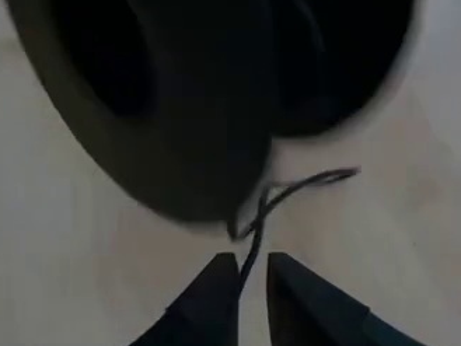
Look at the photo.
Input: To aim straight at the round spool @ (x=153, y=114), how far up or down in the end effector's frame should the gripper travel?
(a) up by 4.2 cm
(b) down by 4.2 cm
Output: a
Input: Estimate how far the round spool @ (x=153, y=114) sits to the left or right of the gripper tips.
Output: left by 1.9 cm
